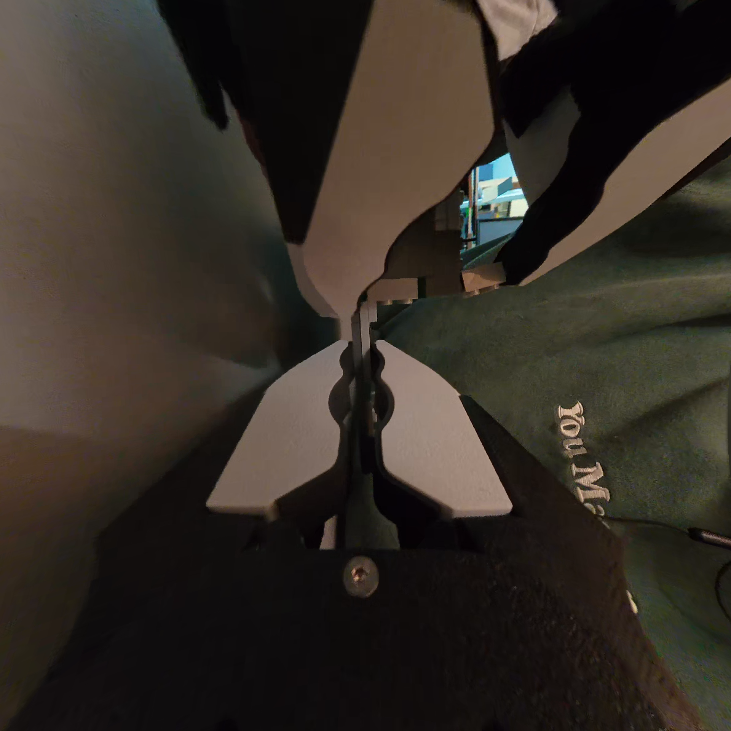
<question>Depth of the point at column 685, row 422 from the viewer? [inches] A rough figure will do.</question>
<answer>approx. 7 in</answer>
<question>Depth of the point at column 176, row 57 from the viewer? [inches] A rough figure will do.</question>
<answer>approx. 4 in</answer>
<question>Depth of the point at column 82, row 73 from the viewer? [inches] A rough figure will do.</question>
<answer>approx. 3 in</answer>
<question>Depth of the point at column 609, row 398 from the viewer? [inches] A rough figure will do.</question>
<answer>approx. 8 in</answer>
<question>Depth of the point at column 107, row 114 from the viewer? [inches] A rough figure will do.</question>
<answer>approx. 3 in</answer>
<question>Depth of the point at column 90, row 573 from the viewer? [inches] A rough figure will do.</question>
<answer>approx. 3 in</answer>
